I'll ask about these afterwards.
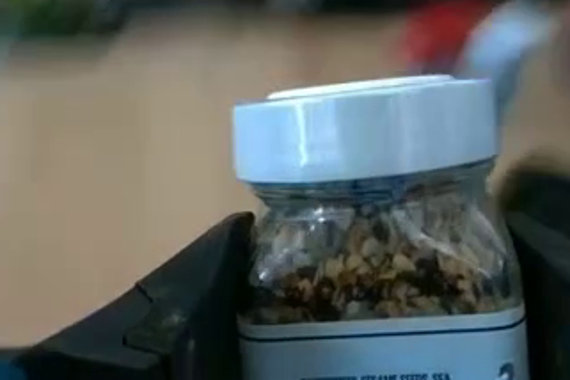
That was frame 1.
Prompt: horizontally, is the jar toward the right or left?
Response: Right

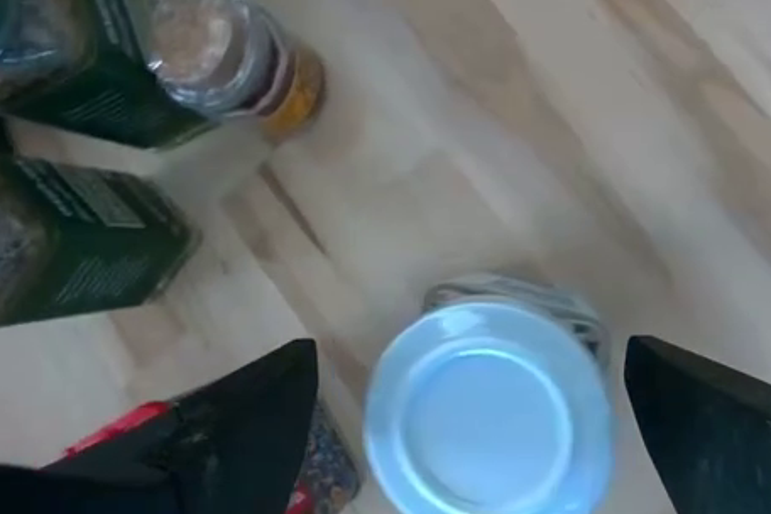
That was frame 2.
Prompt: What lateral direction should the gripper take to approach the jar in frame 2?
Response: Left

